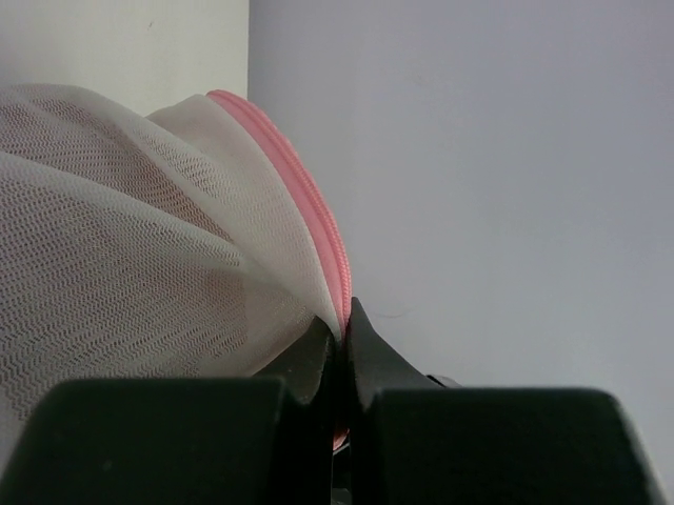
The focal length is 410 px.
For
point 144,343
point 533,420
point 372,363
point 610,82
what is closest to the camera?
point 533,420

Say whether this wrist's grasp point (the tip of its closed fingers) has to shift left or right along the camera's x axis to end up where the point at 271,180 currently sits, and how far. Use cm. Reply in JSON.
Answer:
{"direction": "left", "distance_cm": 2.1}

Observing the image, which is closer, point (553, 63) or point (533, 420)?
point (533, 420)

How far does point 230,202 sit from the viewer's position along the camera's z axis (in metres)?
0.136

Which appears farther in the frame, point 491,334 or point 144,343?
point 491,334

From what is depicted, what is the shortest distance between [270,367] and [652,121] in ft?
2.628

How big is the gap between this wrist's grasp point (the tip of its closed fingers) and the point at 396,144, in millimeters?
581

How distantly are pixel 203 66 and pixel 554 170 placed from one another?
0.551 m

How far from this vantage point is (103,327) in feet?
0.408

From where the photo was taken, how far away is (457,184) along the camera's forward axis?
0.685 metres

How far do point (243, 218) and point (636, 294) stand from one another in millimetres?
758

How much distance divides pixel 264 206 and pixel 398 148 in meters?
0.591

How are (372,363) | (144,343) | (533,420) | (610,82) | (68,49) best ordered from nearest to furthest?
(533,420) < (372,363) < (144,343) < (68,49) < (610,82)

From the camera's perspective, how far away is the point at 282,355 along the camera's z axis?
93mm

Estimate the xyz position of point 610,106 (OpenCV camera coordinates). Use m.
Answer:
(0.431, -0.239, 0.658)

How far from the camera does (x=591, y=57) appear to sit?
65.5cm

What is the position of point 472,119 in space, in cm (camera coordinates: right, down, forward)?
(21.3, -22.3, 67.7)

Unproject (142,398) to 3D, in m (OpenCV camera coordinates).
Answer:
(-0.016, 0.012, 0.034)

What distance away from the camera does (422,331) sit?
0.712 metres

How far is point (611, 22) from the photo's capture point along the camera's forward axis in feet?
2.130

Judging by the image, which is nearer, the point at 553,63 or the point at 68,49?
the point at 68,49

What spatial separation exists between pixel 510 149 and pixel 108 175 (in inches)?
25.91

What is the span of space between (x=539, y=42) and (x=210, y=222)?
718mm

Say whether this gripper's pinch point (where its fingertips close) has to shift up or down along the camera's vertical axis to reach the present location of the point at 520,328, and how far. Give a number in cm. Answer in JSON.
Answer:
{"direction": "down", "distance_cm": 10.8}

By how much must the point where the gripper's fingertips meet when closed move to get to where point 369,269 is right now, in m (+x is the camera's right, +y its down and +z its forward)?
(0.046, 0.008, 0.557)

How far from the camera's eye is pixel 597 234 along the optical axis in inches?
26.58

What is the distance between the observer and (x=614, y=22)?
2.129 feet
